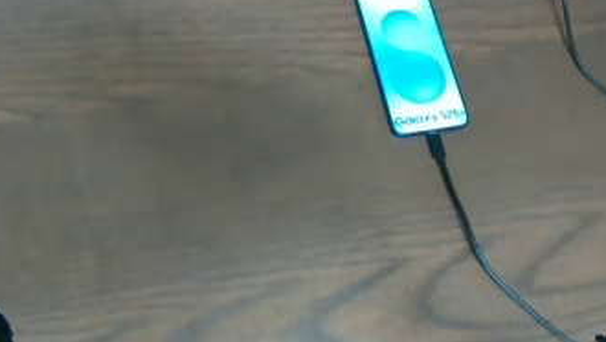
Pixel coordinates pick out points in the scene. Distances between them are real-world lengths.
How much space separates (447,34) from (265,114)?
0.671 ft

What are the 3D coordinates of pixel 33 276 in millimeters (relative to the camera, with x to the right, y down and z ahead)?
(-204, 80, 453)

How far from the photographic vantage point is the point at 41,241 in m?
0.462

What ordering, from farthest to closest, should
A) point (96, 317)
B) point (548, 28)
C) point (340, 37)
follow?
1. point (548, 28)
2. point (340, 37)
3. point (96, 317)

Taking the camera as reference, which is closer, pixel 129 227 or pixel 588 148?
pixel 129 227

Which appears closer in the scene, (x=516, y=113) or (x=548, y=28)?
(x=516, y=113)

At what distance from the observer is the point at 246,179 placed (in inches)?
19.90

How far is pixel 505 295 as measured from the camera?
0.506m

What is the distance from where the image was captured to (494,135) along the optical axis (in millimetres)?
557

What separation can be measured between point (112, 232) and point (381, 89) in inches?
10.50

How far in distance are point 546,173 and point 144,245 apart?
0.363 m

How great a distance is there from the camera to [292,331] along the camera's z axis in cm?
46.9

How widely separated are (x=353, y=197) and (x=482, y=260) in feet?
0.399

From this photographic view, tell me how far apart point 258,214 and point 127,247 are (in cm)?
10.7

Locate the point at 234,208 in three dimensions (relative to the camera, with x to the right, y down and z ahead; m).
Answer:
(-0.057, 0.031, 0.495)

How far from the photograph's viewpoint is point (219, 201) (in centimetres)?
49.5

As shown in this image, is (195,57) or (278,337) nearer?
(278,337)

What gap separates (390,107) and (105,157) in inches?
9.88

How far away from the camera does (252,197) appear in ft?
1.642

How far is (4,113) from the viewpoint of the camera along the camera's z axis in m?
0.493

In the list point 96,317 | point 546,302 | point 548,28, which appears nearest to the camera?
point 96,317

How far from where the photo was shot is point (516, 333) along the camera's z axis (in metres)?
0.496

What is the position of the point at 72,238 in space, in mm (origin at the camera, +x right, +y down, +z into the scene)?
(-180, 52, 467)
